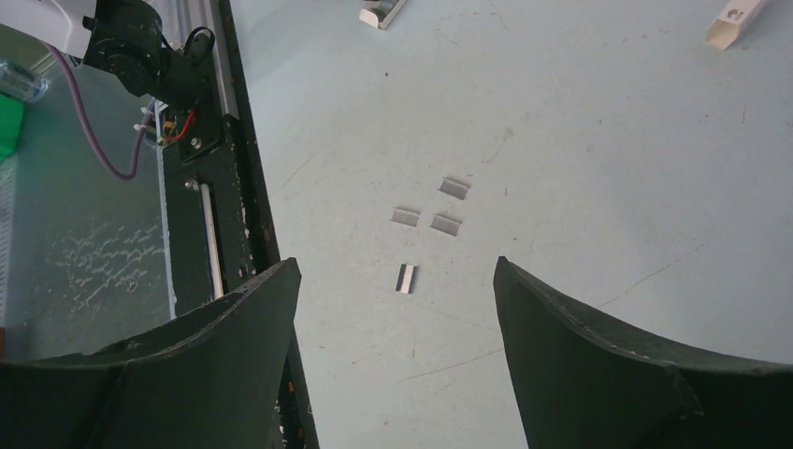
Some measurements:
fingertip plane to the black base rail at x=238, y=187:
26 cm
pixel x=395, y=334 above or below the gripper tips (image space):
below
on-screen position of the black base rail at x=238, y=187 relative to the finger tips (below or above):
above
